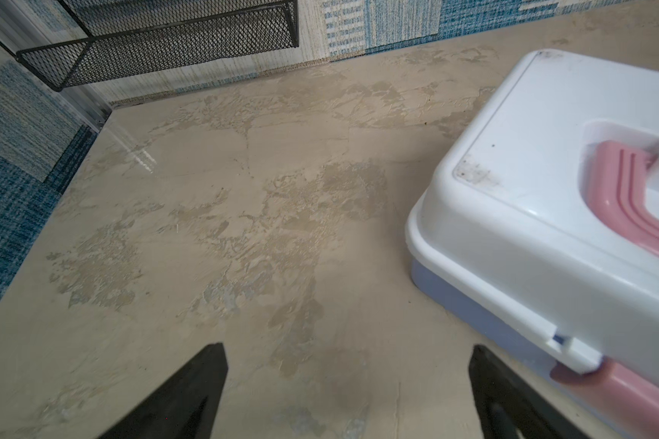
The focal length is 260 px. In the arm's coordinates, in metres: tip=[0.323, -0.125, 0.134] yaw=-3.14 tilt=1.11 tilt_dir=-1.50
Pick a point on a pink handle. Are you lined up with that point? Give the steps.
Pink handle: at (617, 185)
Spot straight below the gripper: (363, 388)
Gap right in the picture: about 0.124 m
Gap up in the picture: about 0.062 m
Picture right, in the arm's axes = (cos(yaw), sin(yaw)) = (cos(-3.14), sin(-3.14)) = (-1.000, -0.002)
Picture up, in the arm's axes = (-sin(yaw), cos(yaw)) = (0.002, -1.000)
Move = gap right * picture right + gap up * picture up = 0.124 * (-1.000, -0.002) + 0.062 * (0.002, -1.000) = (-0.124, -0.062) m
New position = tip + move = (0.323, -0.125) + (-0.124, -0.062) = (0.199, -0.187) m
Distance to move = sqrt((-0.124)^2 + (-0.062)^2) = 0.139 m
Lined up (within 0.02 m)? 0.139 >= 0.02, so no
